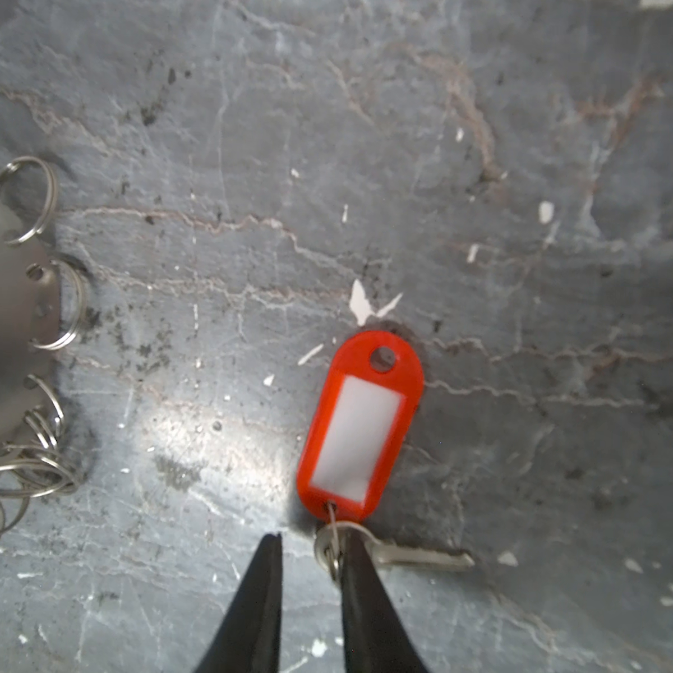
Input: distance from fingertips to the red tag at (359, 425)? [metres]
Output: 0.033 metres from the fingertips.
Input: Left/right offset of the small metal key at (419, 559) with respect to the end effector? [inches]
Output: Maybe 1.1 inches right.
